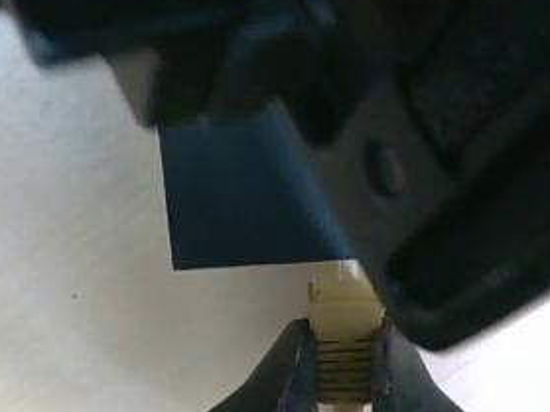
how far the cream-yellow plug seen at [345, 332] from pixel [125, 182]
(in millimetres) 47 mm.
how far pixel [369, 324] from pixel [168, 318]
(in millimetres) 42 mm.
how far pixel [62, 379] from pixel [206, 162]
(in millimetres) 59 mm.
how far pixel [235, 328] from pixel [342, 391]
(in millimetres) 31 mm.
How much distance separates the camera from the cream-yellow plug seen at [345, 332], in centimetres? 13.2 cm.
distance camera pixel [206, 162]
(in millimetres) 127 mm.
